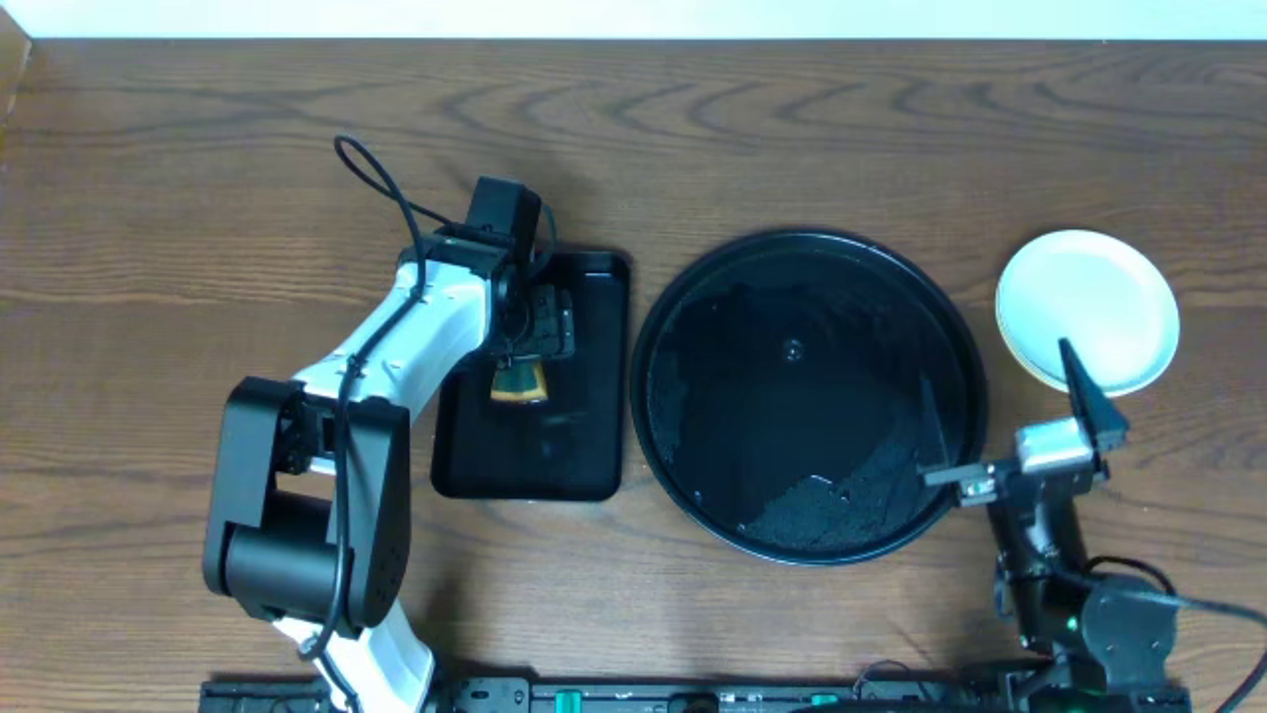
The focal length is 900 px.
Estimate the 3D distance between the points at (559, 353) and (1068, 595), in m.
0.474
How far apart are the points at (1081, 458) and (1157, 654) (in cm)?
15.9
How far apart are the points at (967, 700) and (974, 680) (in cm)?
1.7
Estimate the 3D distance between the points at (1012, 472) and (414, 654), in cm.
44.4
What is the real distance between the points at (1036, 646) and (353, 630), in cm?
44.0
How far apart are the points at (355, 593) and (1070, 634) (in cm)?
42.1
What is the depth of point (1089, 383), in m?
0.620
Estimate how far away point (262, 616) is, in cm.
50.9
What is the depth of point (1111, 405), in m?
0.608
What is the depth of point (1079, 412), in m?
0.654
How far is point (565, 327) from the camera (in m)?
0.855
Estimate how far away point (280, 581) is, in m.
0.476
